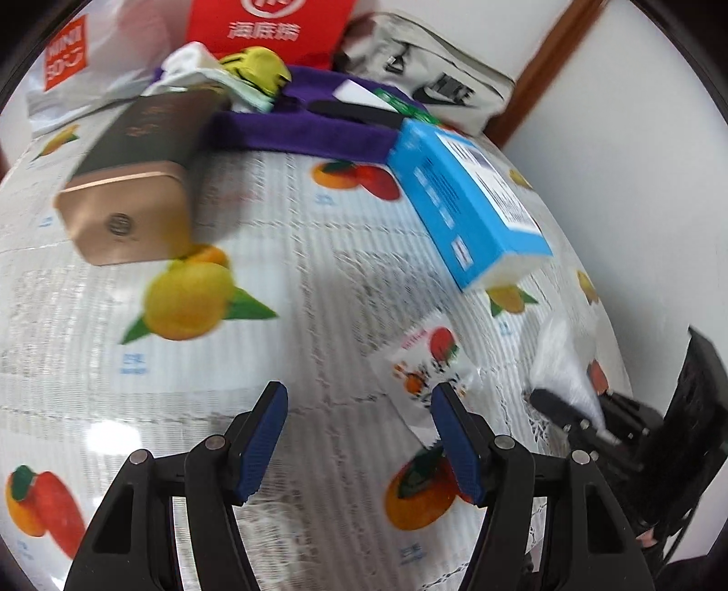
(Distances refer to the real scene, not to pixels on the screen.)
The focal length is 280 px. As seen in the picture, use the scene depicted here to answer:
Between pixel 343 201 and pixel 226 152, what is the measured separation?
0.371 ft

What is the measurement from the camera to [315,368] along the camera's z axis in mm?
139

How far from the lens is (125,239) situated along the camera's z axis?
0.108m

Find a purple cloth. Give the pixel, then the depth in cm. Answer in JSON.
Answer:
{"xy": [295, 127], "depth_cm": 19.1}

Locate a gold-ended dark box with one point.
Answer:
[131, 182]

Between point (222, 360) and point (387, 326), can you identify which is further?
point (387, 326)

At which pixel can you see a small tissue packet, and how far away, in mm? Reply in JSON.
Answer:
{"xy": [422, 359], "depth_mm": 152}

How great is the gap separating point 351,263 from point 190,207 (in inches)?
4.12

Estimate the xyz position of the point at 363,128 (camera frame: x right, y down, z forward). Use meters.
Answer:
(0.003, -0.167, 0.210)

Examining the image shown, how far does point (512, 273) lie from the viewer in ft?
0.657

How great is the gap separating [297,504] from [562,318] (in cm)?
21.0

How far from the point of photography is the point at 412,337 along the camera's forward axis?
154 millimetres

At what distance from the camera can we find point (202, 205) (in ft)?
0.523

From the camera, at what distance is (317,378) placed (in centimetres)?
13.7

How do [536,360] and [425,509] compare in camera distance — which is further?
[536,360]

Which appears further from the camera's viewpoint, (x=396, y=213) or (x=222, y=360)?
(x=396, y=213)

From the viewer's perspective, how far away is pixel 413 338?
15.4 centimetres

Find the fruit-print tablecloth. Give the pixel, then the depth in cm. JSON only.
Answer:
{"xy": [281, 282], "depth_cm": 15.5}

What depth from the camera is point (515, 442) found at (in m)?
0.071

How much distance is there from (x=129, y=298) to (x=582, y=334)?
1.380 feet

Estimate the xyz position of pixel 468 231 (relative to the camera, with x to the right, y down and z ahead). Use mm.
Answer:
(76, -59, 178)
